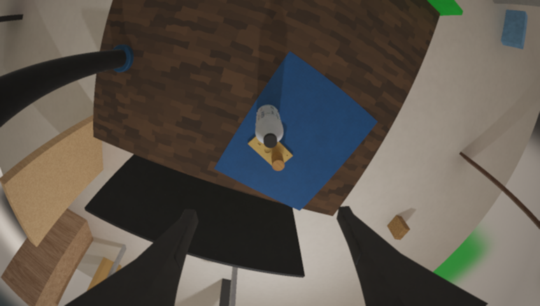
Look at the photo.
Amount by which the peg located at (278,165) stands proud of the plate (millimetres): 55
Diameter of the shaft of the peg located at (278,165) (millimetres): 38
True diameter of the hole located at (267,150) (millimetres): 20
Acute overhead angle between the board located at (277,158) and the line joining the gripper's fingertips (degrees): 47
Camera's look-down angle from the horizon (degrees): 63
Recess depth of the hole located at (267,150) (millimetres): 6
